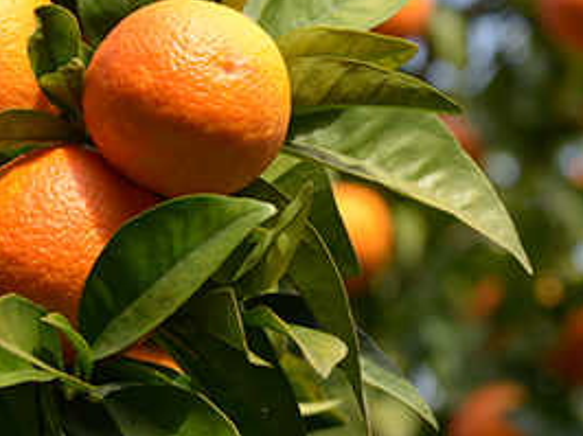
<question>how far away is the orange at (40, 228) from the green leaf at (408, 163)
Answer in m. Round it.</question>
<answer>Close to 0.14 m.</answer>
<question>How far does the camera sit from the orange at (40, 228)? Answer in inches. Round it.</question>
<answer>Somewhere near 22 in.</answer>
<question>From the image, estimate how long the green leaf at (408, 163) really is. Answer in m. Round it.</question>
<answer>close to 0.10 m</answer>
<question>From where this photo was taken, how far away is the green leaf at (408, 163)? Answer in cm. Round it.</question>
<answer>The green leaf at (408, 163) sits about 59 cm away.</answer>
